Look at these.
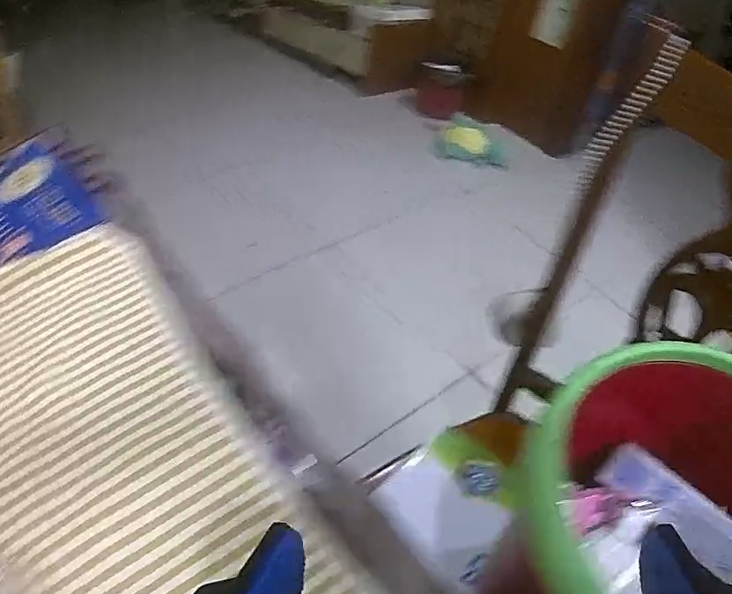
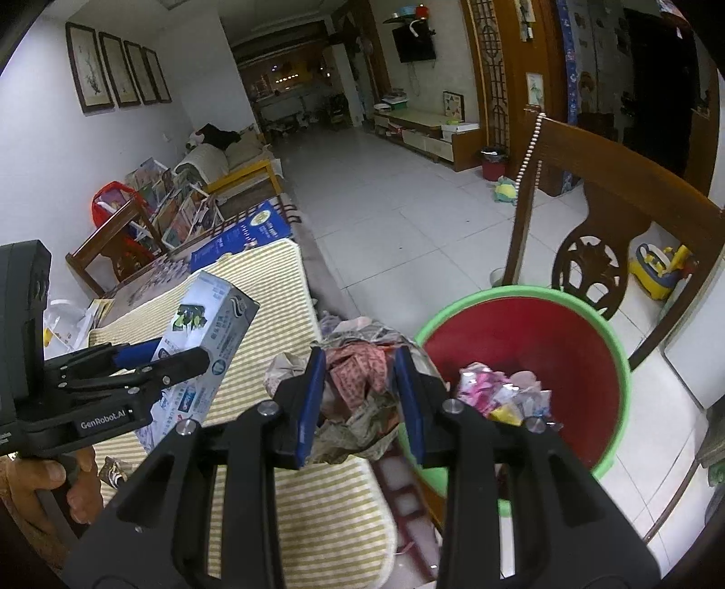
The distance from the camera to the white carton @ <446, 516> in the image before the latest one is 0.48 m.
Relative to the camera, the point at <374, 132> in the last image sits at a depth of 3.80 m.
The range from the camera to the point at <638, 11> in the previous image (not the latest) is 1.85 m.
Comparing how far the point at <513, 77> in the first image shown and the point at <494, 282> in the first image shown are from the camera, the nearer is the point at <494, 282> in the first image shown.
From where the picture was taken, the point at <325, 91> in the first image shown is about 2.47 m away.
